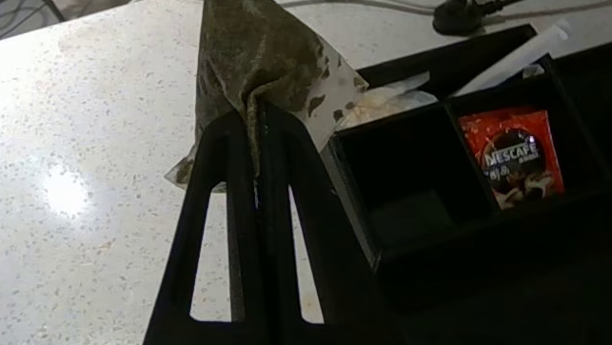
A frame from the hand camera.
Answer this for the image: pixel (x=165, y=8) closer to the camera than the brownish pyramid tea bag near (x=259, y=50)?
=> no
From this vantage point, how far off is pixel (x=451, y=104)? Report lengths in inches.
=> approximately 16.3 inches
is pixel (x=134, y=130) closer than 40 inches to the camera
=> yes
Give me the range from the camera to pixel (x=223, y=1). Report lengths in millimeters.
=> approximately 126 millimeters
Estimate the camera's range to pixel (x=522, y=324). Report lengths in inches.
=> approximately 16.1 inches
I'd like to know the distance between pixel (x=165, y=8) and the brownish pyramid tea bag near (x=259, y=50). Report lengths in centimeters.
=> approximately 47.2 centimeters
